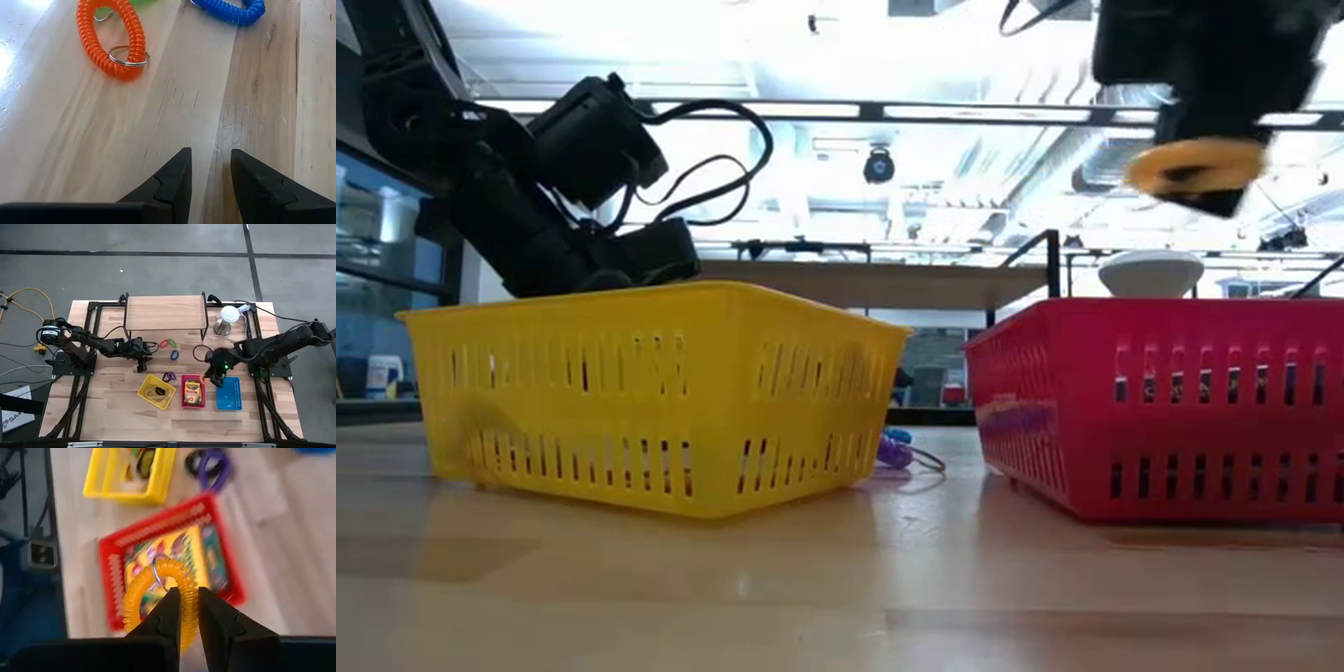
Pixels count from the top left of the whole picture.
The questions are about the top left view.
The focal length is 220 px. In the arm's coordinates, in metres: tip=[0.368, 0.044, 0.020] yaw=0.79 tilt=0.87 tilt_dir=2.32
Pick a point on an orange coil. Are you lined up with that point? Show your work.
Orange coil: at (112, 34)
Going straight down, the gripper lands at: (210, 166)
Gap right in the picture ≈ -0.064 m
Gap up in the picture ≈ 0.089 m
Picture right, in the arm's axes = (cos(yaw), sin(yaw)) = (cos(0.79), sin(0.79)) = (0.704, 0.710)
Picture up, in the arm's axes = (-sin(yaw), cos(yaw)) = (-0.710, 0.704)
Move = gap right * picture right + gap up * picture up = -0.064 * (0.704, 0.710) + 0.089 * (-0.710, 0.704) = (-0.108, 0.017) m
New position = tip + move = (0.368, 0.044) + (-0.108, 0.017) = (0.260, 0.061) m
Distance to move = sqrt((-0.108)^2 + 0.017^2) = 0.109 m
Lined up (within 0.02 m)? 0.109 >= 0.02, so no
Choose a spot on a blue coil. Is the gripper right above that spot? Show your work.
Blue coil: at (234, 10)
Going straight down, the gripper lands at: (210, 166)
Gap right in the picture ≈ 0.018 m
Gap up in the picture ≈ 0.102 m
Picture right, in the arm's axes = (cos(yaw), sin(yaw)) = (cos(0.79), sin(0.79)) = (0.704, 0.710)
Picture up, in the arm's axes = (-sin(yaw), cos(yaw)) = (-0.710, 0.704)
Move = gap right * picture right + gap up * picture up = 0.018 * (0.704, 0.710) + 0.102 * (-0.710, 0.704) = (-0.060, 0.085) m
New position = tip + move = (0.368, 0.044) + (-0.060, 0.085) = (0.308, 0.129) m
Distance to move = sqrt((-0.060)^2 + 0.085^2) = 0.104 m
Lined up (within 0.02 m)? 0.104 >= 0.02, so no
